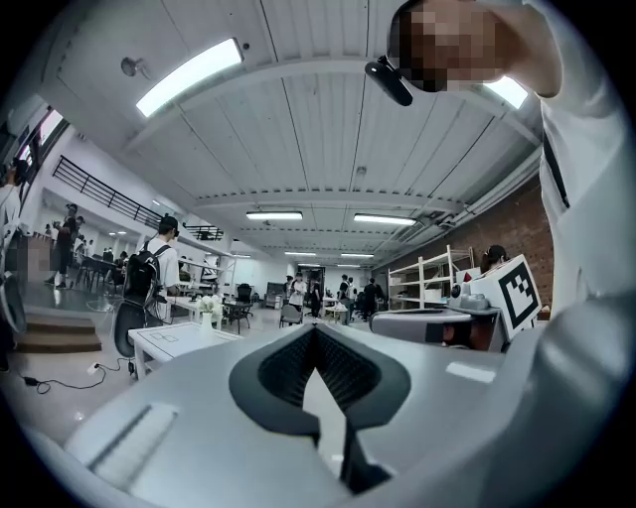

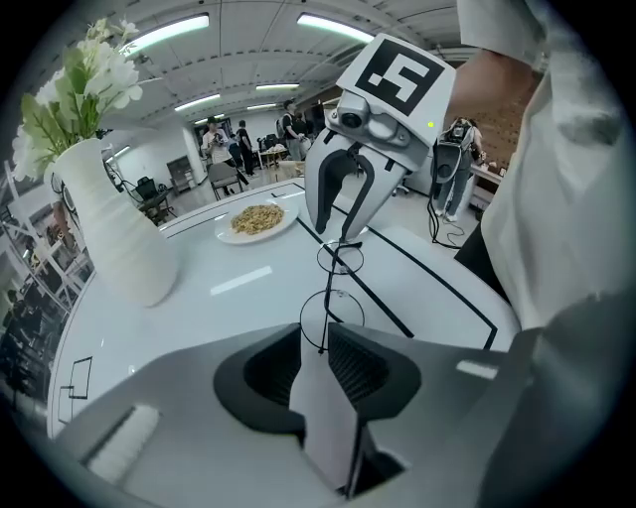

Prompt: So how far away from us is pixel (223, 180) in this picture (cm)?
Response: 214 cm

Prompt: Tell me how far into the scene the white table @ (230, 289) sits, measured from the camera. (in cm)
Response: 16 cm

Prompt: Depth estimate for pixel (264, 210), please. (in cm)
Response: 26 cm

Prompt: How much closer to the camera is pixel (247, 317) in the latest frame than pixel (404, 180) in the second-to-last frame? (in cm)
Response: 199 cm

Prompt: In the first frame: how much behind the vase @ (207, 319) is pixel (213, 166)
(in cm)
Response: 125 cm

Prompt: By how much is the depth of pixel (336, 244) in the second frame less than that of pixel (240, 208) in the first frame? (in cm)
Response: 325 cm

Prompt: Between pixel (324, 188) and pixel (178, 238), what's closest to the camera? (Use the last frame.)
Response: pixel (324, 188)

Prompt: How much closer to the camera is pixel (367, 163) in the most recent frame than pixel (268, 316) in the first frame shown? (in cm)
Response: 500 cm

